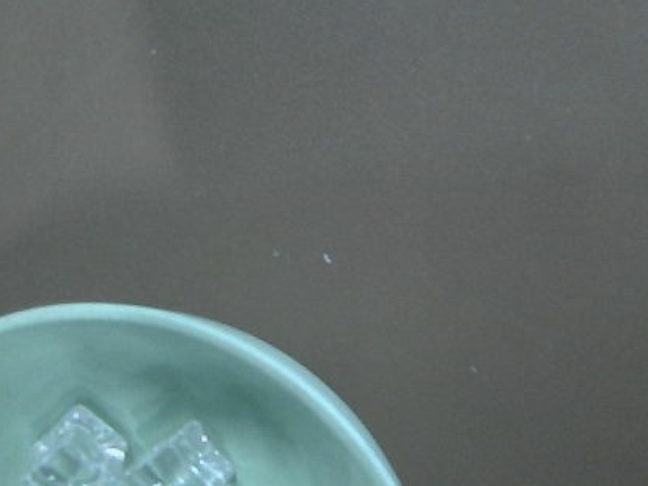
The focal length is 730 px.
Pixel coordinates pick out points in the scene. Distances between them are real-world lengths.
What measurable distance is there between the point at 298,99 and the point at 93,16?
61 millimetres

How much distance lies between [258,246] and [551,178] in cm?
7.8

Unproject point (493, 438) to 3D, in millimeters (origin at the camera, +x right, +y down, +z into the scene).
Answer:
(44, 51, 190)

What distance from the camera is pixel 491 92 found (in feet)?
0.60

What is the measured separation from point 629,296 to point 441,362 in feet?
0.17

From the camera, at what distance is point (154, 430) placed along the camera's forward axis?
196 mm

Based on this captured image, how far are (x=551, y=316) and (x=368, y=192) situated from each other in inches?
2.23

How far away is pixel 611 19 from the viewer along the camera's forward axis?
0.18 m

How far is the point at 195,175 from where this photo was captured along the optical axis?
0.644ft

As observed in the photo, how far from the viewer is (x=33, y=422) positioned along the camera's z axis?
193 mm

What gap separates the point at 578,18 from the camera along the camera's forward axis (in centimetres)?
18.0

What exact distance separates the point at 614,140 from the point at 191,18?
115 mm

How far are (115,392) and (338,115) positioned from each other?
94 millimetres

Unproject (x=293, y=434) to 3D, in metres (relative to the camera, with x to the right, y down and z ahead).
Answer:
(-0.008, 0.050, 0.192)

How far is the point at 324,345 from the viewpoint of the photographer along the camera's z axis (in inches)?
7.64

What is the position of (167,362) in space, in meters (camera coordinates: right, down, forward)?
(-0.041, 0.031, 0.192)

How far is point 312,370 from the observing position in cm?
19.5

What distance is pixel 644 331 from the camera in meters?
0.18
